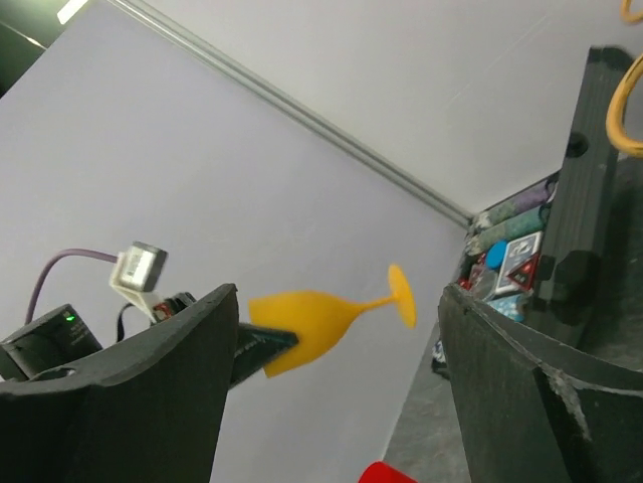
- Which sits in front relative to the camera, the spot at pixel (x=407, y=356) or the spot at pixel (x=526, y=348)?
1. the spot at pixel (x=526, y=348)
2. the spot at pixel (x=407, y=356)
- 1
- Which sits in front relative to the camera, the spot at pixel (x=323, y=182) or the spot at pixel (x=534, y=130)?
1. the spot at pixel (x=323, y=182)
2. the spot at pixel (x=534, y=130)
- 2
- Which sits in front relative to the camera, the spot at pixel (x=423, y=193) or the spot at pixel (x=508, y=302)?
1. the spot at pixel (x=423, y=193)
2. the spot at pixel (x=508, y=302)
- 2
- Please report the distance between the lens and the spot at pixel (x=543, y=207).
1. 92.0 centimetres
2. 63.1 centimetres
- 2
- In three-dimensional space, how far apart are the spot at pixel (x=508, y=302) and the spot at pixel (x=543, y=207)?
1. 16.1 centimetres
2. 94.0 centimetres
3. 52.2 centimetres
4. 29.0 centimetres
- 1
